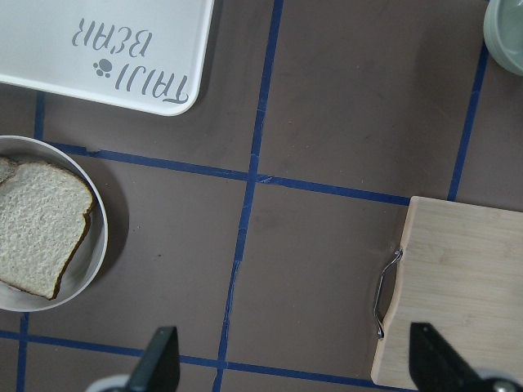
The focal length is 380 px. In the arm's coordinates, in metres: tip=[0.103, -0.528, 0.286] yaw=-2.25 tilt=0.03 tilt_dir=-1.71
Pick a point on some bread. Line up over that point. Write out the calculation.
Bread: pixel (46, 203)
Spot straight below the gripper: (267, 222)
Error right in the picture ≈ -0.238 m
Error up in the picture ≈ 0.032 m
Picture right, in the arm's axes = (cos(yaw), sin(yaw)) = (cos(-2.25), sin(-2.25)) = (-0.628, -0.778)
Picture up, in the arm's axes = (-sin(yaw), cos(yaw)) = (0.778, -0.628)
Move = error right · picture right + error up · picture up = -0.238 · (-0.628, -0.778) + 0.032 · (0.778, -0.628) = (0.174, 0.165) m
Target = tip + move = (0.103, -0.528) + (0.174, 0.165) = (0.277, -0.363) m
Length of the move = √(0.174² + 0.165²) = 0.240 m
Lined up already (within 0.02 m)? 0.240 ≥ 0.02, so no
